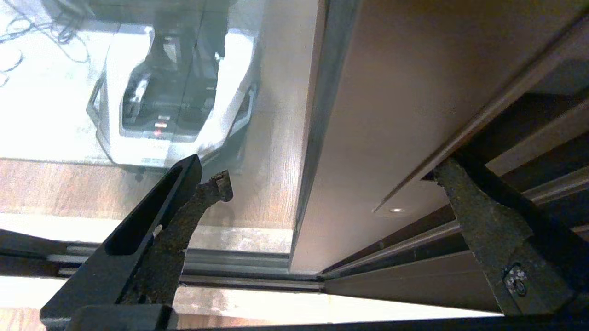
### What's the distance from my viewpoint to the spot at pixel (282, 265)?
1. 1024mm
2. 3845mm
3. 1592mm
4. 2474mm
1.

